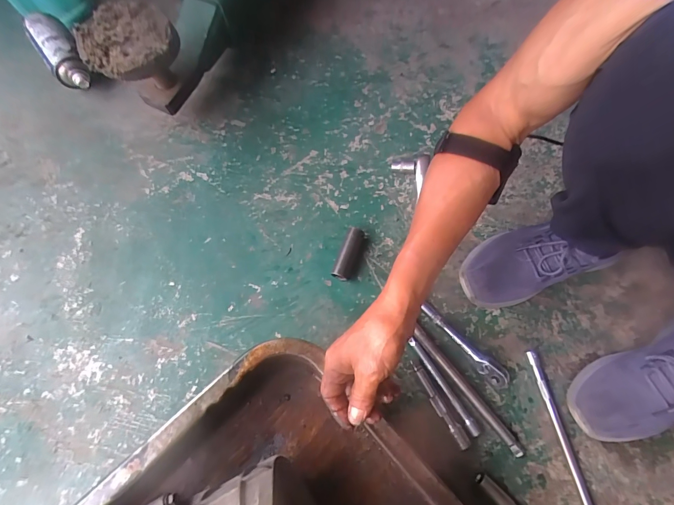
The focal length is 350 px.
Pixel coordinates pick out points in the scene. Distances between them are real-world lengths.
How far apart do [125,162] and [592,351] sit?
0.788 m

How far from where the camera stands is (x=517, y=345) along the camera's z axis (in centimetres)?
50.2

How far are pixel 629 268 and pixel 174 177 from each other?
0.736 meters

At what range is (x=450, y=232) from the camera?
1.141 ft

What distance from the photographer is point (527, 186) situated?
58.1 centimetres

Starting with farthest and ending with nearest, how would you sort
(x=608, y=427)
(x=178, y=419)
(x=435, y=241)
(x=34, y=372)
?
(x=34, y=372) → (x=608, y=427) → (x=178, y=419) → (x=435, y=241)

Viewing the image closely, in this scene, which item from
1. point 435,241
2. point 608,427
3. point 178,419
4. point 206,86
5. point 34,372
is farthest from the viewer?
point 206,86

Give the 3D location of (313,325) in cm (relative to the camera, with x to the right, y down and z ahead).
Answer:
(-3.3, 10.8, 51.6)

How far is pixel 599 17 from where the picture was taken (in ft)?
0.686

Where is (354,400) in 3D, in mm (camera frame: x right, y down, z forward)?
(17, 141, 333)

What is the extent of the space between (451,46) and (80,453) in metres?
0.901

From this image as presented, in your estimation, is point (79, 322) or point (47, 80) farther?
point (47, 80)

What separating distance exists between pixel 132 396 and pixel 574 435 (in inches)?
23.59

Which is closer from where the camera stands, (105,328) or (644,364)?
(644,364)

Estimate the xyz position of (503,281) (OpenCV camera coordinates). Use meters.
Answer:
(0.235, 0.041, 0.485)

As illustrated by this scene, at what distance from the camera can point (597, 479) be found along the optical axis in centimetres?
44.4

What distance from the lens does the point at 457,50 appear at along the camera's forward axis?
2.274ft

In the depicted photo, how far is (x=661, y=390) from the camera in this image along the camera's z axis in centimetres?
42.2

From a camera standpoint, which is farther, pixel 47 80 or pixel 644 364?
pixel 47 80

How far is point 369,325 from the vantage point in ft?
1.071

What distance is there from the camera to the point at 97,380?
1.626 ft

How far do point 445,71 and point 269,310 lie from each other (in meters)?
0.558

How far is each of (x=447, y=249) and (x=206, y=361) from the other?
360 millimetres
